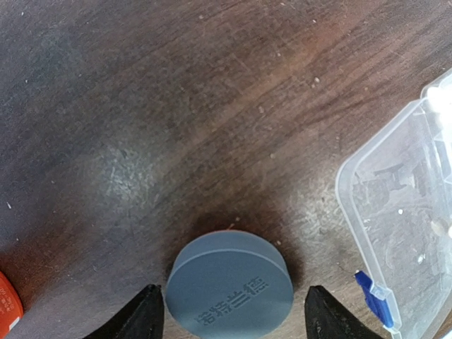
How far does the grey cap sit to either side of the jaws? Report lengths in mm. 2 mm left to line up with the grey cap.
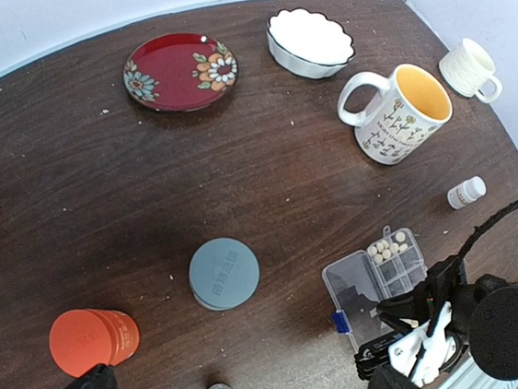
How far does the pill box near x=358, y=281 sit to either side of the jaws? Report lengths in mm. 135 mm right to line up with the pill box.
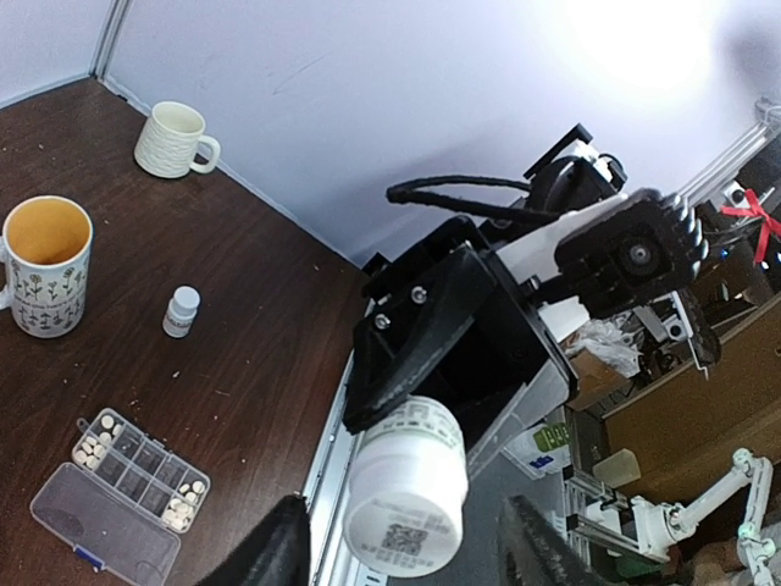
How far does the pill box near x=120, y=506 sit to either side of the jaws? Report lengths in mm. 254 mm left to line up with the pill box.
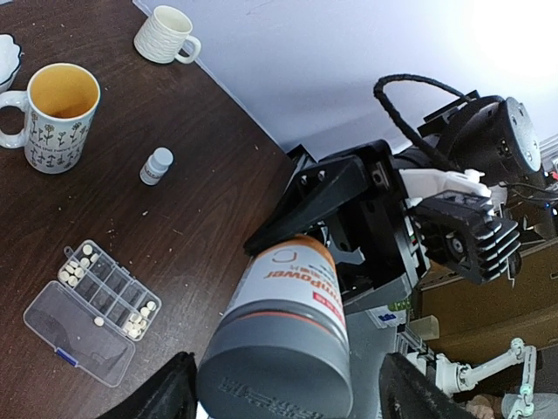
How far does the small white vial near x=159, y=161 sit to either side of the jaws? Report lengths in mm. 178 mm left to line up with the small white vial near x=159, y=161.
